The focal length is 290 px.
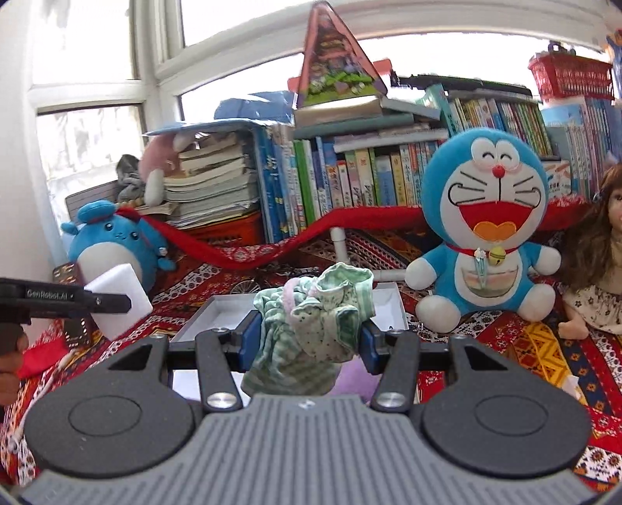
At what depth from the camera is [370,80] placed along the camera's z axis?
1.584 ft

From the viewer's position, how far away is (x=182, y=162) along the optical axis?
1.826 feet

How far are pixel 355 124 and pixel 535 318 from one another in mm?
411

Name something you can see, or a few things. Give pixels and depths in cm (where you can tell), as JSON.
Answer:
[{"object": "red patterned cloth", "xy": [544, 350], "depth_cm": 23.6}, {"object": "Doraemon plush", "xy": [486, 237], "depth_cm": 28.3}, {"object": "doll", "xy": [595, 264]}]

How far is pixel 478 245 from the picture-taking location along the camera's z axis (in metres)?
0.293

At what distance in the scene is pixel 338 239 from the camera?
1.571 ft

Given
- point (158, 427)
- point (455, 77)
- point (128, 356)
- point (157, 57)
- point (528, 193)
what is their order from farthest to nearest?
point (157, 57) > point (455, 77) > point (528, 193) > point (128, 356) > point (158, 427)

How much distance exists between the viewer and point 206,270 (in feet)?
1.907

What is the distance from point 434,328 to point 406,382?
29.3 centimetres

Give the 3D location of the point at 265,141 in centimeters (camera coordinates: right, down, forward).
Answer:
(-7.4, -18.6, 48.3)

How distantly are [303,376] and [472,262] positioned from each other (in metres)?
0.274

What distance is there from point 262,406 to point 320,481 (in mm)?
23

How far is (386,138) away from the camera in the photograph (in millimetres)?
454

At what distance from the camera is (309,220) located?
54.2 centimetres

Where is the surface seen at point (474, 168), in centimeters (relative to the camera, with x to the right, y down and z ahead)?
(17.9, -8.5, 26.6)

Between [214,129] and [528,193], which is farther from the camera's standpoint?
[214,129]

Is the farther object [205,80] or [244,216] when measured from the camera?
[205,80]

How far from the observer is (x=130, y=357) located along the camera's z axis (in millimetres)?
70
